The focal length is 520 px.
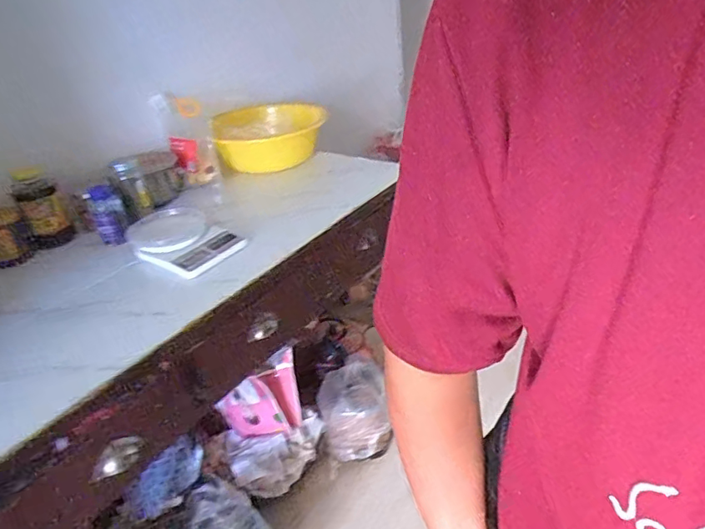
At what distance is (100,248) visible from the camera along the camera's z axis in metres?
1.092

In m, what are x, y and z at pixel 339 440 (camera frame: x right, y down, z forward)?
(-0.039, 0.512, 1.507)

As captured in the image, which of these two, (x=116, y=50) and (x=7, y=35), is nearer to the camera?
(x=7, y=35)

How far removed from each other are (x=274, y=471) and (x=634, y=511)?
4.264ft

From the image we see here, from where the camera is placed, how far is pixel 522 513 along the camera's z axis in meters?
0.300

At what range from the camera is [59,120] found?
1150 mm

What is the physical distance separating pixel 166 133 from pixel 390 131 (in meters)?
0.981

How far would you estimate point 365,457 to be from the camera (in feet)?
5.029

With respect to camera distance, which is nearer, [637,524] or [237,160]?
[637,524]

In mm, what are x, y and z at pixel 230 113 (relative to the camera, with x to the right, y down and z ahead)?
(-348, -432, 1482)

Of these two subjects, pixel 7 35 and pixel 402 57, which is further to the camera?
pixel 402 57

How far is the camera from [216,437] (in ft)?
4.684

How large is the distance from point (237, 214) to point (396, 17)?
110.5 cm

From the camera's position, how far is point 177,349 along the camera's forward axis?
851mm

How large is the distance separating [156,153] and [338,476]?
3.336 ft

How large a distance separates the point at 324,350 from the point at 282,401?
1.111 ft

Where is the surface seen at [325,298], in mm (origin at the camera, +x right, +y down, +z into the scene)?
(-57, 72, 1114)

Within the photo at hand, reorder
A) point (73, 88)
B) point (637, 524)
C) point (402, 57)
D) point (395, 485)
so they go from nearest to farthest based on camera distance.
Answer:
point (637, 524) → point (73, 88) → point (395, 485) → point (402, 57)

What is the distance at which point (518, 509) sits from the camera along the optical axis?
0.306 meters

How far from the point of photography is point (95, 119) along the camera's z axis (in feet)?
3.989

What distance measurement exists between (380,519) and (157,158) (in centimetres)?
112.4

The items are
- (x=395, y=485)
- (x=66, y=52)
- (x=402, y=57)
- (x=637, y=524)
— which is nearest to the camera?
(x=637, y=524)

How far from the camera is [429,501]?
39.7cm
